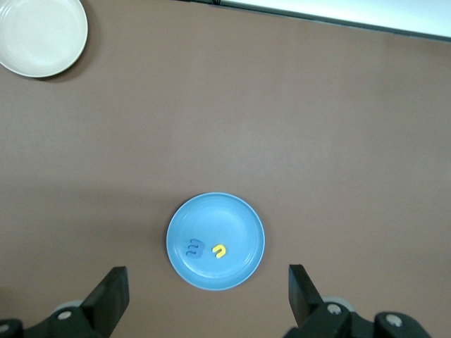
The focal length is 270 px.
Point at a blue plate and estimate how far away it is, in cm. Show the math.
Location: (215, 239)
Edge pixels: (166, 241), (264, 241)
Apparent size = 264 - 166 = 98 px
Physical size ≈ 19.7 cm
Depth = focal length × physical size / apparent size = 270 × 19.7 / 98 = 54.3 cm
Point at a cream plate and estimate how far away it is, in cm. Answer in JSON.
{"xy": [43, 32], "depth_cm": 54.8}
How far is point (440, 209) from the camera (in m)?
0.59
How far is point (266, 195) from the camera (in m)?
0.57
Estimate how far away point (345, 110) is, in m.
0.58
